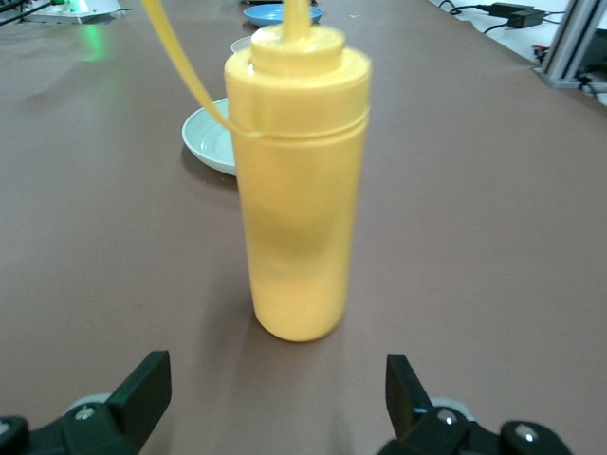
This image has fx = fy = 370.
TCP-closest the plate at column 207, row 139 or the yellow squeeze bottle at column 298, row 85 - the yellow squeeze bottle
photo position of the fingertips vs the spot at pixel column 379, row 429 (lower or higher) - higher
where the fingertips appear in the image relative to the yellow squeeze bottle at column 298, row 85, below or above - below
